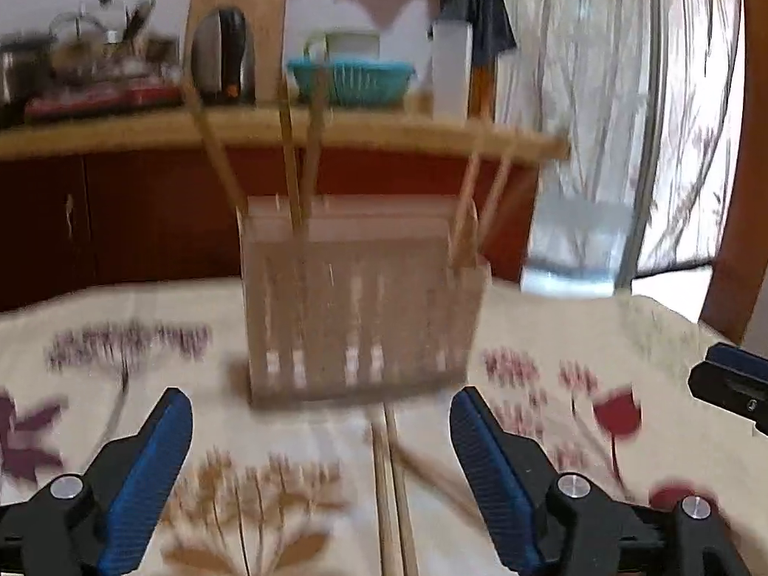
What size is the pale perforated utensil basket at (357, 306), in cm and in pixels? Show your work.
Real span ≈ 15.0 cm
Edge pixels: (362, 197), (371, 397)
Apparent span = √((371 - 362)² + (397 - 197)²) = 200 px
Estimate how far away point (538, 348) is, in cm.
42.1
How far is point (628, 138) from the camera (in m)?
1.304
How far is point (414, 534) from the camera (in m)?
0.231
